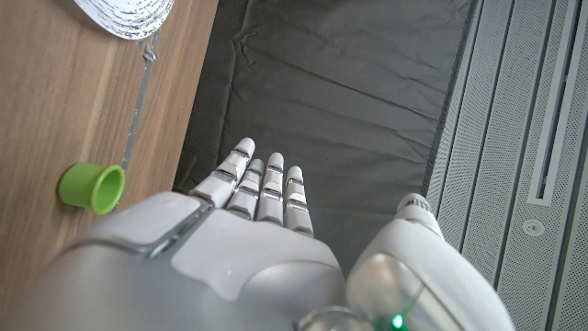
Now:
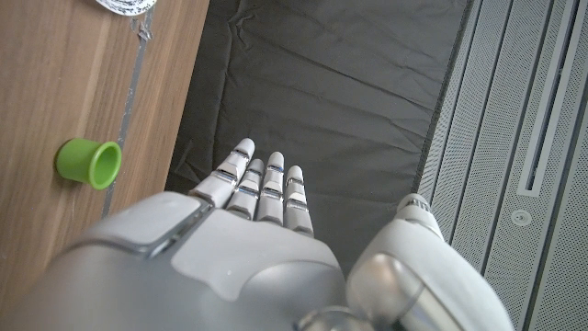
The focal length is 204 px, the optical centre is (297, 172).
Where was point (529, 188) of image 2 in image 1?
[540, 197]
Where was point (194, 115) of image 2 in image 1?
[198, 131]
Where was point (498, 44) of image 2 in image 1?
[499, 53]
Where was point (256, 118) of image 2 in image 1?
[260, 132]
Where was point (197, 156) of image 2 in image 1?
[200, 172]
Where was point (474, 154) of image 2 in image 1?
[480, 163]
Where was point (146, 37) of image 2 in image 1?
[152, 58]
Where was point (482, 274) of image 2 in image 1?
[495, 286]
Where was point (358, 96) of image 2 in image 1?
[362, 108]
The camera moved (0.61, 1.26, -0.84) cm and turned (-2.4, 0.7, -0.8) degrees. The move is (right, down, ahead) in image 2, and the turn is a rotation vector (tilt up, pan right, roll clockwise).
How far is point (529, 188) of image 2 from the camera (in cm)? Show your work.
Match in image 1: (540, 197)
Lens distortion: small
Without the rotation = (540, 197) rotated by (2.4, -0.7, 0.8) degrees = (533, 191)
Shift in x = 533 − 529 = 4 px, too small to triangulate
Estimated depth ≈ 99.7 cm
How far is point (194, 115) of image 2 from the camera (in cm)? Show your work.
Match in image 1: (198, 131)
Lens distortion: small
Without the rotation = (198, 131) rotated by (2.4, -0.7, 0.8) degrees = (195, 120)
Shift in y = 120 − 115 = 5 px, too small to triangulate
Estimated depth ≈ 55.6 cm
